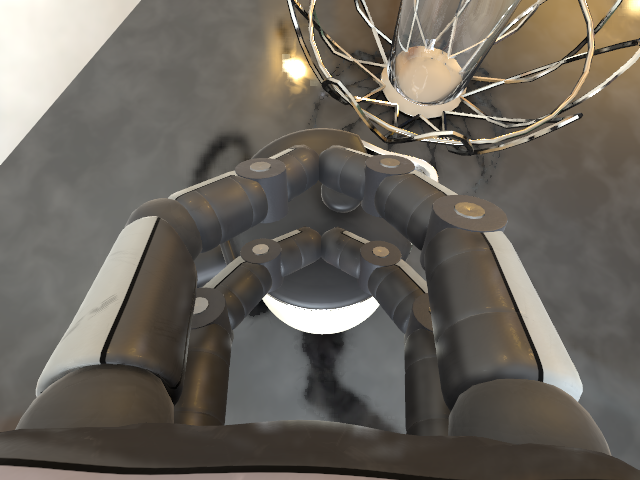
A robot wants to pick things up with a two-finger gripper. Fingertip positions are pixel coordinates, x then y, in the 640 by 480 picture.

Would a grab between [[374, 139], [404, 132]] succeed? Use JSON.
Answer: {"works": false, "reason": "finger_hits_object"}

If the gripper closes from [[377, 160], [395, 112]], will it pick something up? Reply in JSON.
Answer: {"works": true}

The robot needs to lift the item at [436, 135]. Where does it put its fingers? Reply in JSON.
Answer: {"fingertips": [[382, 151], [396, 123]]}

